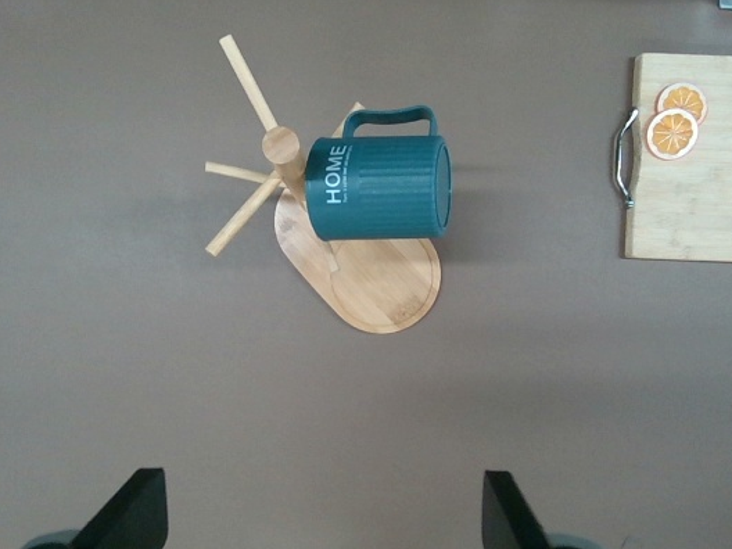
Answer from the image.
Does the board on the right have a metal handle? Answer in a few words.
Yes, it does.
distance the cup at (380, 187) and the surface at (323, 92)
Tell me briefly.
Approximately 29.6 cm.
The cup at (380, 187) — depth? Tell me briefly.
Around 38.9 cm.
Depth estimate for the surface at (702, 21), please. Tell me briefly.
It's 65.1 cm away.
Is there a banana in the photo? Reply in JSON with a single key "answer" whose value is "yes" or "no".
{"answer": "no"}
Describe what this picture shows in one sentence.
A teal mug with the word HOME on it hangs on a wooden mug tree on a grey surface, with a wooden board holding two orange slices to the right and two dark gripper fingers at the bottom edge.
Please tell me the depth of the surface at (187, 197) as seen from the camera. Tell me briefly.
The depth is 63.1 cm.
